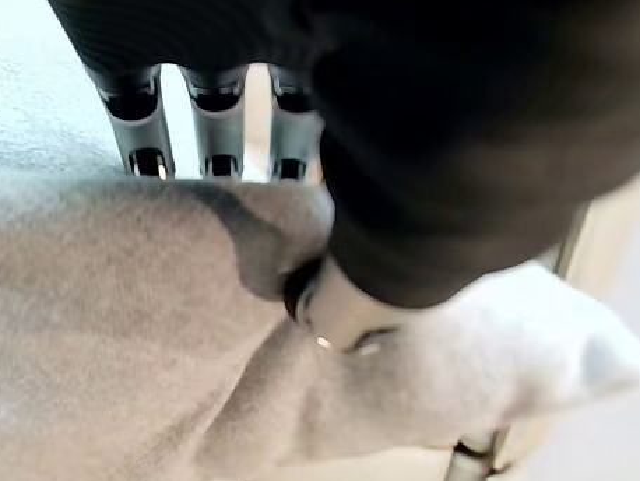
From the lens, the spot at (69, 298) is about 12 cm away.
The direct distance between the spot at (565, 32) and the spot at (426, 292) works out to 5 cm.
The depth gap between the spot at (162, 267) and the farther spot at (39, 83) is 4 cm.
